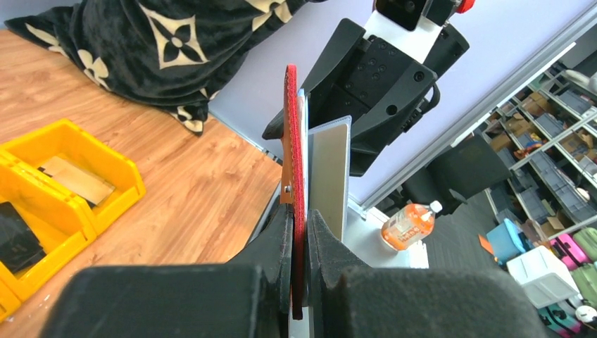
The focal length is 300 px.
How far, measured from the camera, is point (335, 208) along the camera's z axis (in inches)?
6.36

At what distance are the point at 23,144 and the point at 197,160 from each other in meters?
0.328

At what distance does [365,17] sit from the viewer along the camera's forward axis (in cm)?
72.2

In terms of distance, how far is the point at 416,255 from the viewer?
3.410 feet

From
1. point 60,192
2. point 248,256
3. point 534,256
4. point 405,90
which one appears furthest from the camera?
point 534,256

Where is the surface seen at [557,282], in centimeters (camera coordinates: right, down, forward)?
(247.8, 107.4, 293.6)

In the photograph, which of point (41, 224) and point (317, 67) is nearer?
point (317, 67)

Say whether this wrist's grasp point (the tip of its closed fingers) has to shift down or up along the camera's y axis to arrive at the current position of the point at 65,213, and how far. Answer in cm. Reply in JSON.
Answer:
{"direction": "down", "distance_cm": 4.2}

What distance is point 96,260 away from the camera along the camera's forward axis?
0.482 metres

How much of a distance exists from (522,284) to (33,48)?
3974mm

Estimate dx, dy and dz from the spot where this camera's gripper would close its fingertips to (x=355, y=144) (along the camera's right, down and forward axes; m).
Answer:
(0.041, -0.040, 0.084)

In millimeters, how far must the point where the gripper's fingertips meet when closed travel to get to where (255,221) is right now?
596

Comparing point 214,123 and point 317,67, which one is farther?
point 214,123

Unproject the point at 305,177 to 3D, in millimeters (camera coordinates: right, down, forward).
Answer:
(1, 2, 124)

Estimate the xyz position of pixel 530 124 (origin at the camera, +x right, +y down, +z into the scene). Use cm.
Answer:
(390.5, -82.5, 517.7)

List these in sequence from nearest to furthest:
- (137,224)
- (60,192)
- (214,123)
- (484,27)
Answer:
(60,192) → (137,224) → (484,27) → (214,123)

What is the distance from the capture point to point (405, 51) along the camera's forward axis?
24.8cm

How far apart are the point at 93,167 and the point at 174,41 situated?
0.982 feet

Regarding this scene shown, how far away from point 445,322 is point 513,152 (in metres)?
6.137

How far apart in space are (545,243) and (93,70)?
459.3 centimetres

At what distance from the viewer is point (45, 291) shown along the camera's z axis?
0.423 meters

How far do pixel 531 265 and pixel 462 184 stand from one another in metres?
1.556

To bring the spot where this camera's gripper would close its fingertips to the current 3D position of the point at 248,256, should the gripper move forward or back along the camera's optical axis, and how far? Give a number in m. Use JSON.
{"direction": "back", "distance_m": 0.065}

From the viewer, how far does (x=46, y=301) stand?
16.38 inches

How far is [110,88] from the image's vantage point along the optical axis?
70.4cm

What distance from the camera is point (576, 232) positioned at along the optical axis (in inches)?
139.22

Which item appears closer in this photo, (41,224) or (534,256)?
(41,224)
